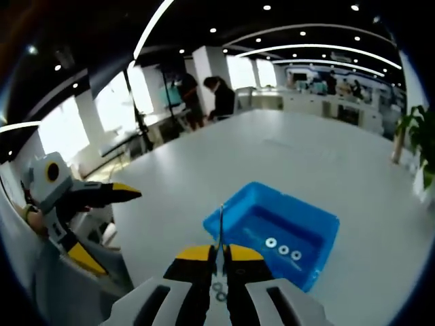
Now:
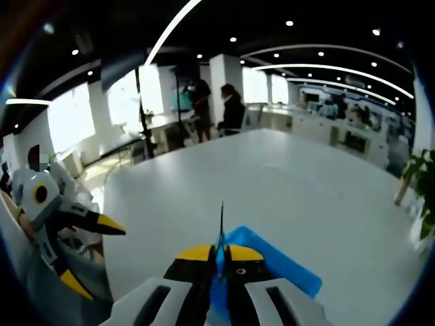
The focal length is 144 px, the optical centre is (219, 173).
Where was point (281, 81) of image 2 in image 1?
[267, 65]
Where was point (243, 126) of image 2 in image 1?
[235, 111]
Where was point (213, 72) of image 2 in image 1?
[198, 64]
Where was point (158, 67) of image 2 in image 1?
[142, 68]
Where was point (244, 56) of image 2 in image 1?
[226, 45]
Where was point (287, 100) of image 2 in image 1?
[275, 83]
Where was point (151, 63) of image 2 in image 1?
[135, 65]
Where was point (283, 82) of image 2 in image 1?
[268, 65]
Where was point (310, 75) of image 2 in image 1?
[295, 55]
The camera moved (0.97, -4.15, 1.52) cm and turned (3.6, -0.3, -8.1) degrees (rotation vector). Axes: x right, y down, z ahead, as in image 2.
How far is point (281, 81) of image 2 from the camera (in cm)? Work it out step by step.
Match in image 1: (267, 65)
Lens distortion: too large to triangulate
Estimated depth ≈ 470.8 cm
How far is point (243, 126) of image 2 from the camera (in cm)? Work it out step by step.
Match in image 1: (235, 111)
Lens distortion: too large to triangulate
Estimated depth ≈ 157.7 cm
